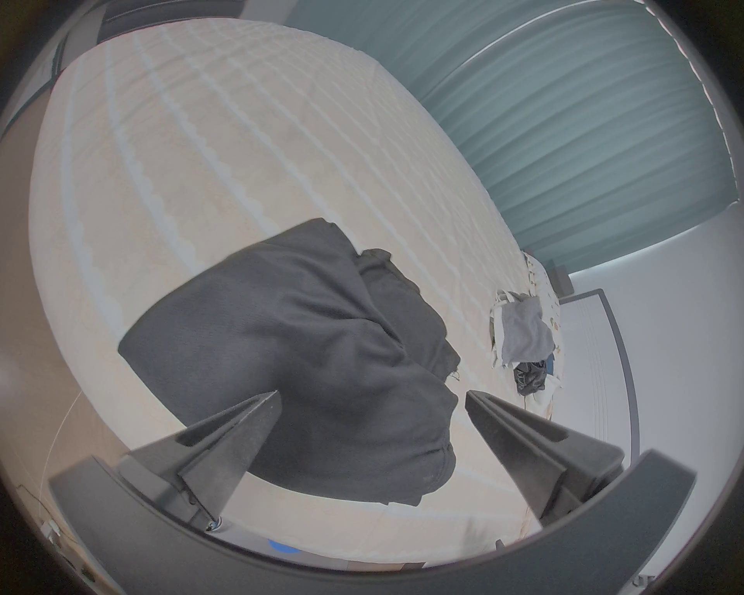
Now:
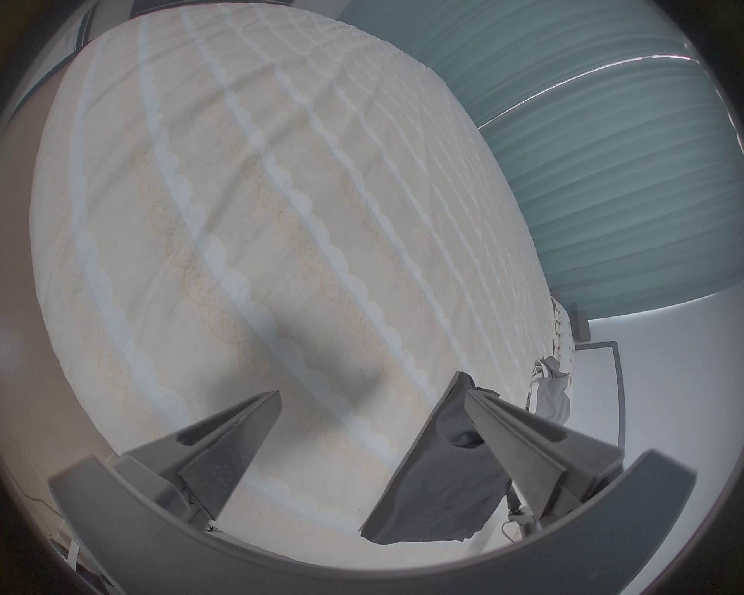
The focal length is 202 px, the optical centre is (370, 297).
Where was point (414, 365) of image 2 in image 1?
[245, 191]
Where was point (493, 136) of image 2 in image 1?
[438, 105]
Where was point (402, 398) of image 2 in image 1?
[220, 212]
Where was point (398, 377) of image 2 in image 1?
[220, 194]
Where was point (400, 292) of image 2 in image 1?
[241, 143]
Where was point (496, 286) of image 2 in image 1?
[406, 184]
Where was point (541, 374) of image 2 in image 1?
[505, 301]
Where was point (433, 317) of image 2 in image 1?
[281, 166]
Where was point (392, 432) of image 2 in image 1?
[201, 240]
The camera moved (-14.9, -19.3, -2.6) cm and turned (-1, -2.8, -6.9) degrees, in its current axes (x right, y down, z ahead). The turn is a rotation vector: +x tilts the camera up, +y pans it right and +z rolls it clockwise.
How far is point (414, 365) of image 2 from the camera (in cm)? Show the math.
Same point in image 1: (245, 191)
Lens distortion: too large to triangulate
Estimated depth ≈ 19.8 cm
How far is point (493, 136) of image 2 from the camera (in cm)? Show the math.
Same point in image 1: (438, 105)
Lens distortion: too large to triangulate
Estimated depth ≈ 98.3 cm
